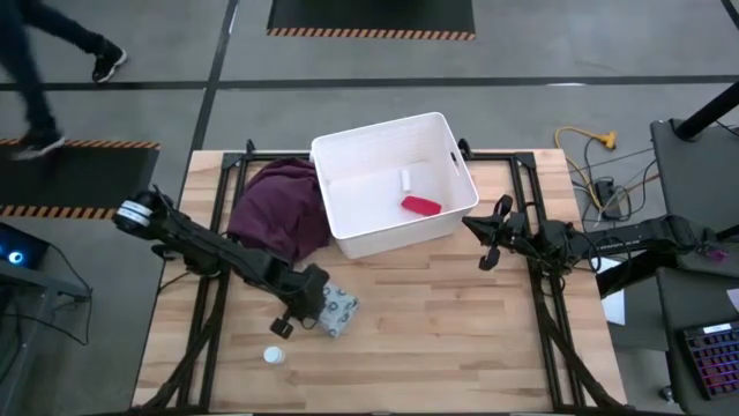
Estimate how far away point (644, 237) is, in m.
0.80
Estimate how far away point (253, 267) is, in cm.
74.8
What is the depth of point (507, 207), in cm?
86.9
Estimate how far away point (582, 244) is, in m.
0.84
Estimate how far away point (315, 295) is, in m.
0.79
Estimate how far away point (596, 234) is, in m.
0.84
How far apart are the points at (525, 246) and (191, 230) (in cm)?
70.8
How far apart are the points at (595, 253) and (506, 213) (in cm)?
23.2
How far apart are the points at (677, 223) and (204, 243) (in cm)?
101.3
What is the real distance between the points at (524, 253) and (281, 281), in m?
0.55
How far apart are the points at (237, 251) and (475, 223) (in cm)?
53.0
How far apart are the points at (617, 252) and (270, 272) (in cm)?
80.3
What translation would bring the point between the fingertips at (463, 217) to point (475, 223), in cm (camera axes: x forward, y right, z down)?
-1.5, 2.3, 1.3
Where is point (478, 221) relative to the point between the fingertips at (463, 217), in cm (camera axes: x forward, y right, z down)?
-0.5, 3.4, 0.8
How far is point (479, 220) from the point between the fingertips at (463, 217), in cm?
3.7
